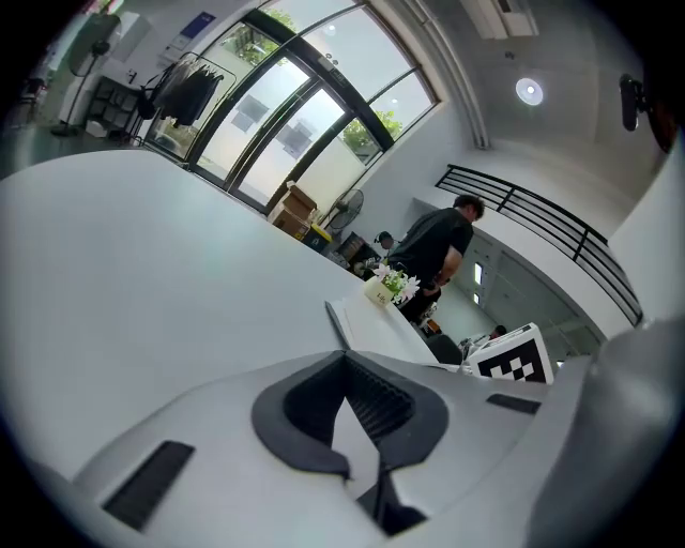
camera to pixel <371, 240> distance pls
Around 3.42 metres.
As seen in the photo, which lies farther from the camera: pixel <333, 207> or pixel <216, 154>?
Farther: pixel <333, 207>
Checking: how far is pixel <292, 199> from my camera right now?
I'd say 2.23 metres.
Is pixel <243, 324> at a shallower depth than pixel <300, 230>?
yep
